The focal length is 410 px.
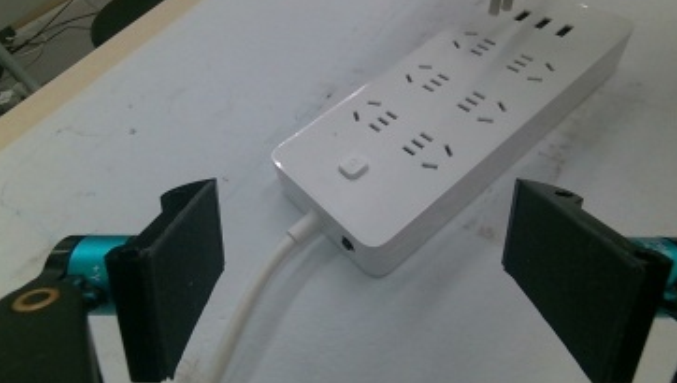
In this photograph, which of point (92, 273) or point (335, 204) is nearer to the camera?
point (92, 273)

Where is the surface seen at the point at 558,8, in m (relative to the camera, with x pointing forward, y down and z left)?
(0.262, -0.116, -0.139)

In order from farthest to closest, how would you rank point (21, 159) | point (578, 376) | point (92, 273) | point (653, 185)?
point (21, 159) > point (653, 185) > point (578, 376) > point (92, 273)

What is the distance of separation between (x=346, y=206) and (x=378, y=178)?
0.022m

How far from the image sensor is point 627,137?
23.0 centimetres

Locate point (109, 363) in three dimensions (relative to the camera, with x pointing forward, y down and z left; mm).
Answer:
(193, 84, 112)

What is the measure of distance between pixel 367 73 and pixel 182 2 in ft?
0.845

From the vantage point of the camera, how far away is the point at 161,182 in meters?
0.263

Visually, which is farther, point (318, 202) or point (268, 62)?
point (268, 62)

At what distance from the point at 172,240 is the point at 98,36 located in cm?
102.5

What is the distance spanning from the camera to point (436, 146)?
0.682ft

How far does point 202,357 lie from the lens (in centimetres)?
18.8

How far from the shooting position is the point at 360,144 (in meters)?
0.216

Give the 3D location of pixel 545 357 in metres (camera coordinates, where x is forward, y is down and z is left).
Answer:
(0.169, 0.069, -0.086)

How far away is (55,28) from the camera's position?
186.8 cm

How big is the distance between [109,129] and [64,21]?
2092 mm

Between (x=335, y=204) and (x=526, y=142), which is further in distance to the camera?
(x=526, y=142)

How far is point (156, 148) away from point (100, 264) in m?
0.229

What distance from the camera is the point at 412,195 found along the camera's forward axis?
0.192 m

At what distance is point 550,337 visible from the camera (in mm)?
173

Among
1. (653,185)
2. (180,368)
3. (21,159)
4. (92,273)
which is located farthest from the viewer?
(21,159)

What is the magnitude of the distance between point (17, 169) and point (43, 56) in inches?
73.20

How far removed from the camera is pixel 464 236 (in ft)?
0.681
